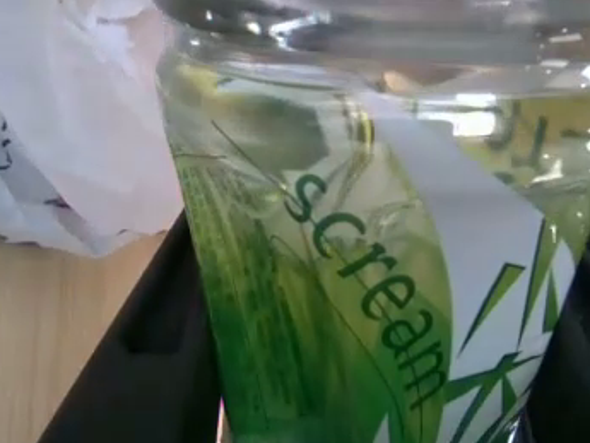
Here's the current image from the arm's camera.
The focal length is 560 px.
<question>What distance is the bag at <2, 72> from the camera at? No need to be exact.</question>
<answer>21cm</answer>
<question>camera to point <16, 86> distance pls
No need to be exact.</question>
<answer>22cm</answer>
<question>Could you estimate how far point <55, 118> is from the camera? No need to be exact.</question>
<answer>25cm</answer>
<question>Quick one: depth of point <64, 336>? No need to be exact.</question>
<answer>24cm</answer>
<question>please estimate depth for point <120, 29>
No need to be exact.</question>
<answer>32cm</answer>
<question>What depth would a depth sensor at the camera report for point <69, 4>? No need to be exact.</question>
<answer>28cm</answer>
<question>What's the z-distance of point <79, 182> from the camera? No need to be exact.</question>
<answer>26cm</answer>
